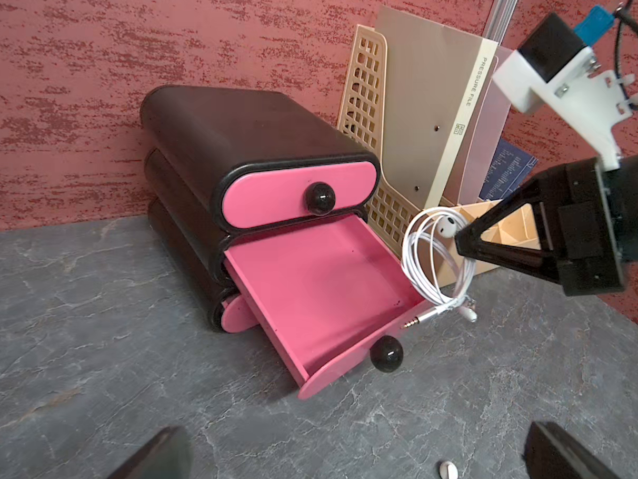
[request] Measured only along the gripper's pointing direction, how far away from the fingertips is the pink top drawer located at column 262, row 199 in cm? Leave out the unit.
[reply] 23.3
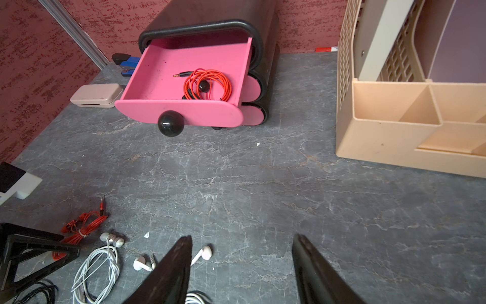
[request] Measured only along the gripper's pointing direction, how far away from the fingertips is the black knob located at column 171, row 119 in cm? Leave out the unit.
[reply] 13.0
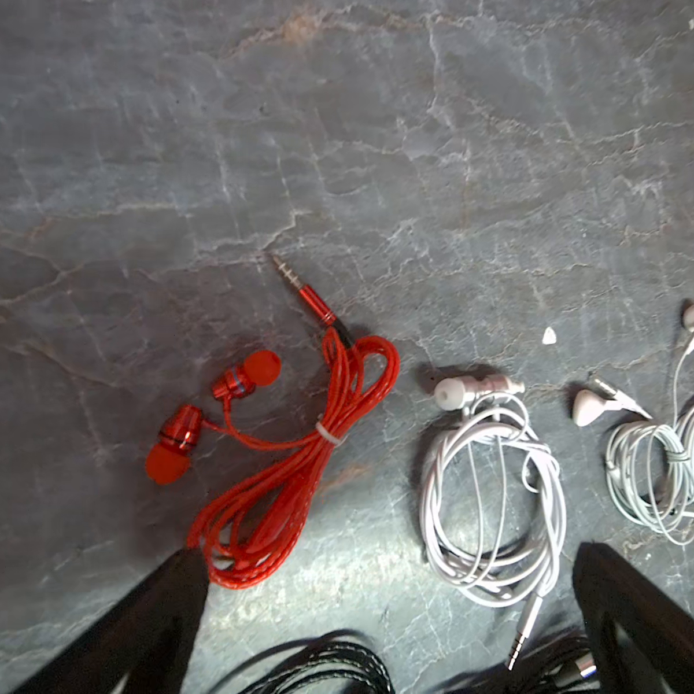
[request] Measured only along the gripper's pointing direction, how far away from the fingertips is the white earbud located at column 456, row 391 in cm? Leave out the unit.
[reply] 7.0
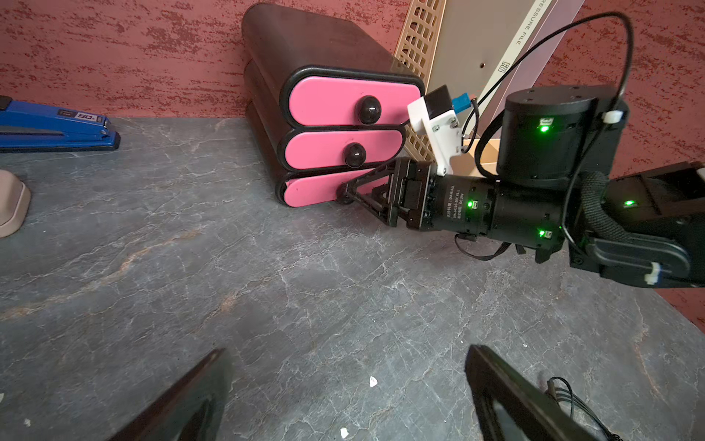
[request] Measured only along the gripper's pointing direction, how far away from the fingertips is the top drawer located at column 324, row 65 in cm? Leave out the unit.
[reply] 22.3
